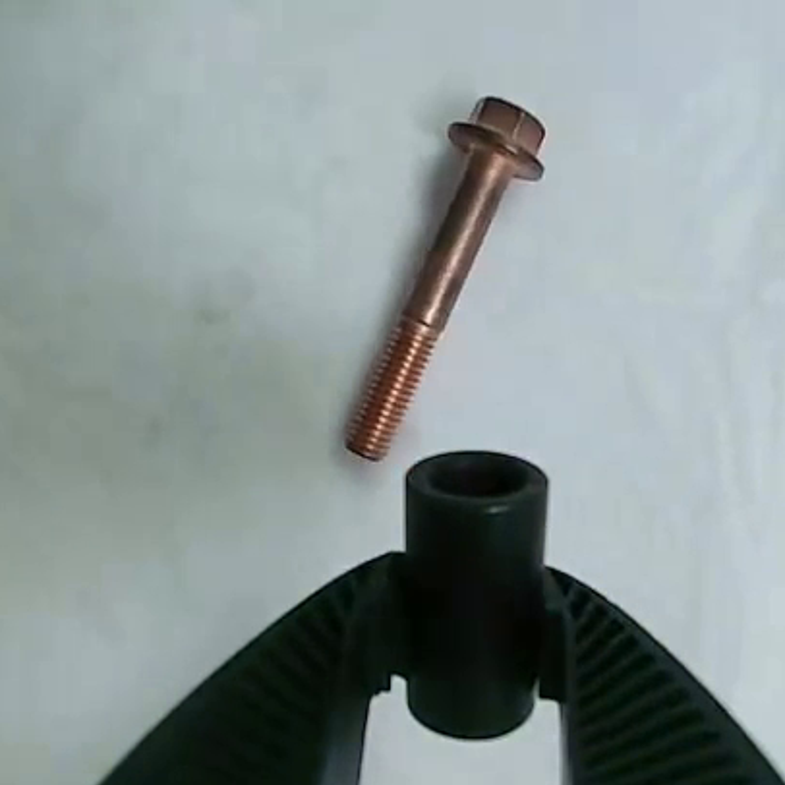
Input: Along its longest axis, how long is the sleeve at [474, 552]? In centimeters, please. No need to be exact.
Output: 4 centimeters
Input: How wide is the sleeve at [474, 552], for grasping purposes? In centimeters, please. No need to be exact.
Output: 2 centimeters
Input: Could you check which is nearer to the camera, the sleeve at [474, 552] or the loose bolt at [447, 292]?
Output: the sleeve
